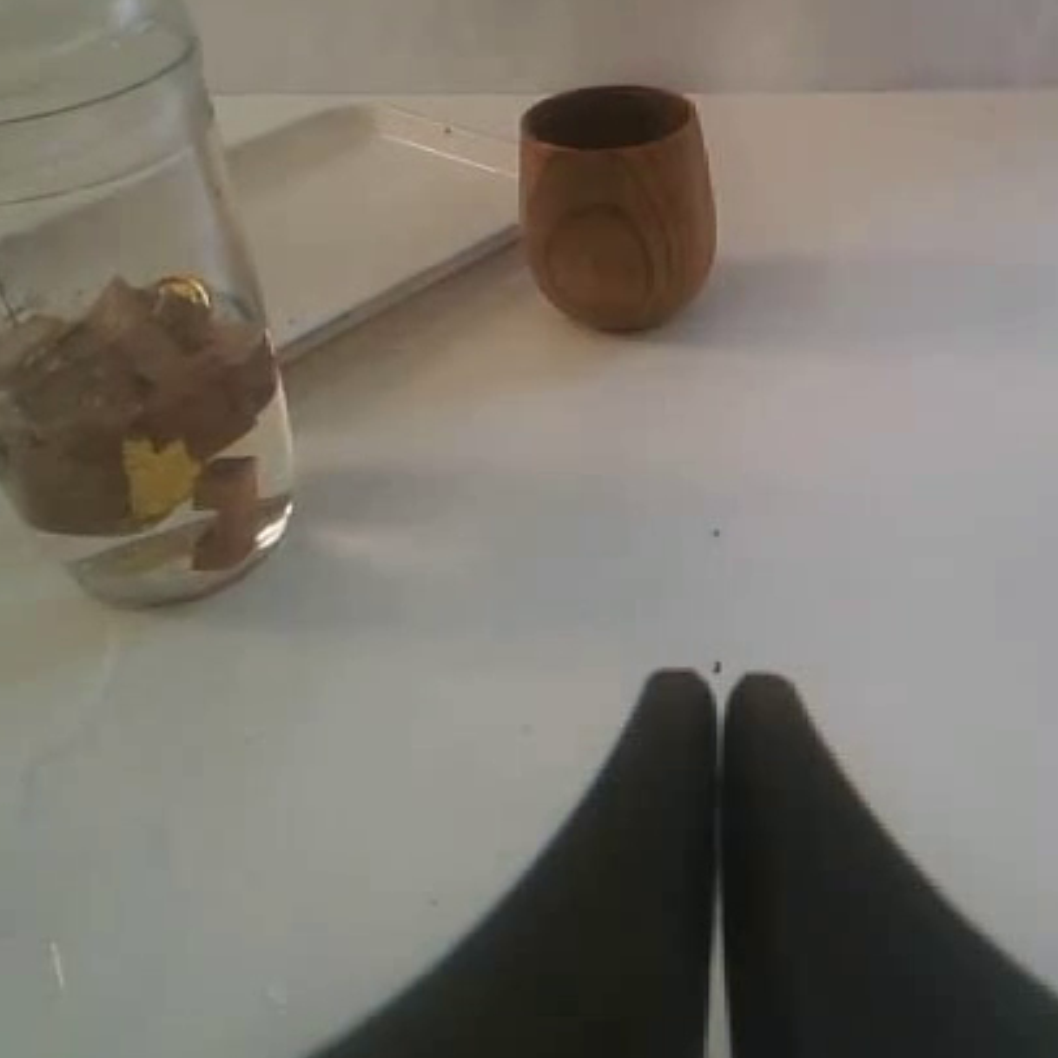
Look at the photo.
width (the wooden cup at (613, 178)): 2.9 in
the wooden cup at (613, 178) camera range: 18.7 in
